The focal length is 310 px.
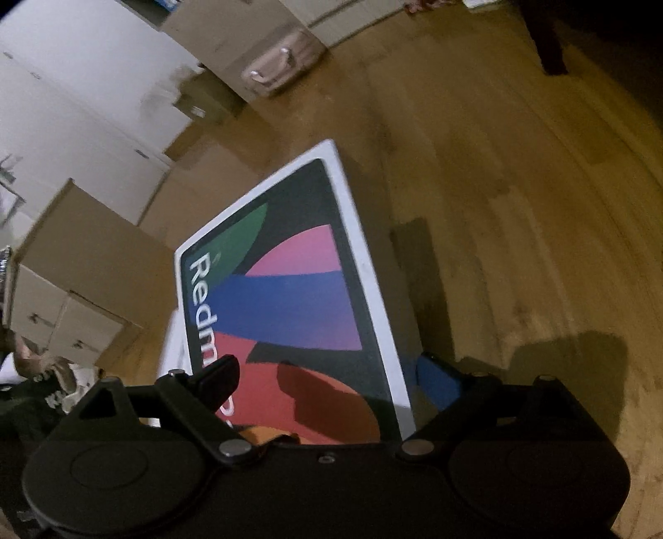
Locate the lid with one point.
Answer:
[289,299]

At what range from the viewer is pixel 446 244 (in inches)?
10.04

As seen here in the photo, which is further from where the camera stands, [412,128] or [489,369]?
[412,128]

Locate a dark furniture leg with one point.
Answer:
(546, 37)

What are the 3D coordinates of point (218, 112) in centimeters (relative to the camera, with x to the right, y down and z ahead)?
(-44.4, -75.3, 110.1)

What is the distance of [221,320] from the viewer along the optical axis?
187 millimetres

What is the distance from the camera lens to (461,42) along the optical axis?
1.329ft

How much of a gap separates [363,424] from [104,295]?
0.685 metres

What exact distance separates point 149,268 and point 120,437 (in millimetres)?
810

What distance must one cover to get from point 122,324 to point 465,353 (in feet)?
2.253

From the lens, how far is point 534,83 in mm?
258

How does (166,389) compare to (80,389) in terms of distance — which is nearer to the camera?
(166,389)

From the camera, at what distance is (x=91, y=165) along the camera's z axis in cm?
124.4

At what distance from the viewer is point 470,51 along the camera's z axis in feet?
1.225

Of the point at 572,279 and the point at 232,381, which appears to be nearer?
the point at 232,381

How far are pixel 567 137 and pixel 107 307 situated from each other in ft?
2.738

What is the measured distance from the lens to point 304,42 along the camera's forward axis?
0.781 metres

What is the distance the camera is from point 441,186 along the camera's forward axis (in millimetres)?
287

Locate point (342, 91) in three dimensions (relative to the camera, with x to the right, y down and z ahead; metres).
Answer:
(0.040, -0.440, 0.580)
